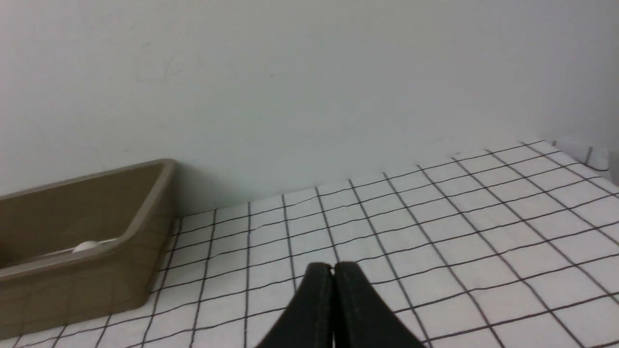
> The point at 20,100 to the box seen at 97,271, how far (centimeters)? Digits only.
28.0
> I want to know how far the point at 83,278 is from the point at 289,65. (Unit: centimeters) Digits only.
32.1
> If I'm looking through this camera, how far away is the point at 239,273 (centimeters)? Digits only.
46.4
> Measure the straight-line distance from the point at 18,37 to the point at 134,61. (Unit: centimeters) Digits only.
13.1
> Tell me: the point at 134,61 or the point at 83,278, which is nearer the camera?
point at 83,278
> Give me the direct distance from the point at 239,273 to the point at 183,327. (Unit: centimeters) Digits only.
8.0
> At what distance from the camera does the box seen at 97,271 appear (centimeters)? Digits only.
41.0
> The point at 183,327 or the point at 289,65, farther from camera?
point at 289,65
